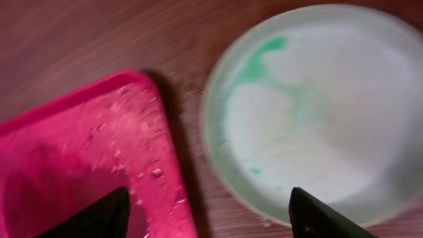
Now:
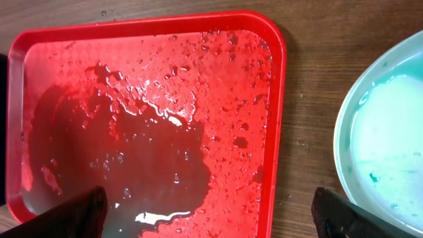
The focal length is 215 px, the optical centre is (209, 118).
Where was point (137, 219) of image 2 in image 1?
out of view
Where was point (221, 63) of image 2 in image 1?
[123, 115]
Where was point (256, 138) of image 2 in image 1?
[165, 166]
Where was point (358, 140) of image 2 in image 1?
[234, 144]
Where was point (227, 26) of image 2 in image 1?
[116, 84]
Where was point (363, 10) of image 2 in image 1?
[204, 40]
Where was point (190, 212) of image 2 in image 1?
out of view
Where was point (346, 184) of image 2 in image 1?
[231, 185]
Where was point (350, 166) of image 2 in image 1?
[234, 168]
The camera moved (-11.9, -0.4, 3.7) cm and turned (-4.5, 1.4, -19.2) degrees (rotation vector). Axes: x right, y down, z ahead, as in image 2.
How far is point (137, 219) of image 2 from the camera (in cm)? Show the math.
Same point in image 1: out of view, so can't triangulate
Depth by eye ≈ 27.3 cm
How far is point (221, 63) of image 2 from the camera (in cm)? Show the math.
Same point in image 1: (123, 115)
Lens distortion: small
With the camera's turn undone = (123, 115) rotated by (4.5, -1.4, 19.2) degrees = (125, 69)
Disparity in x = 125 - 221 = -96 px
Pixels from centre = 125 - 209 = -84 px
Depth = (focal length * move right - pixels from centre * move ahead) / disparity = (215 * (-11.9) - (-84) * 3.7) / (-96) = (-2558.5 - (-310.8)) / (-96) = -2247.7 / (-96) = 23.4 cm
